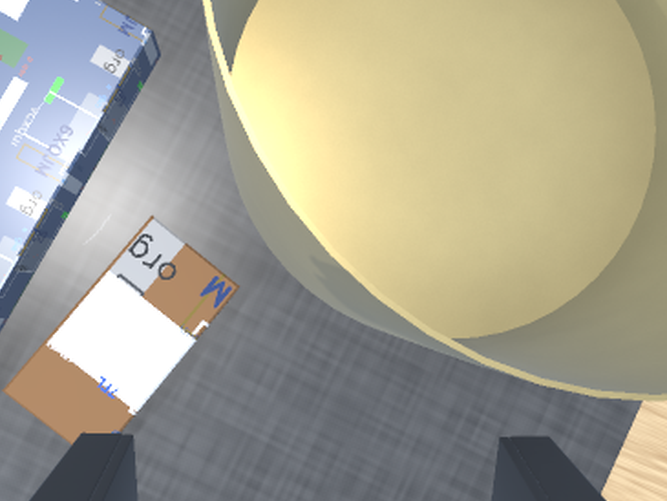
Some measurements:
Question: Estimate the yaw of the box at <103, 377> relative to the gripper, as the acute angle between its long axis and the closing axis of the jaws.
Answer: 52°

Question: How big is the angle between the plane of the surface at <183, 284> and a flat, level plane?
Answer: 0°

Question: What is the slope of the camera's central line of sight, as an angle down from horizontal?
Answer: 80°

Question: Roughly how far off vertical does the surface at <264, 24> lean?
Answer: 90°

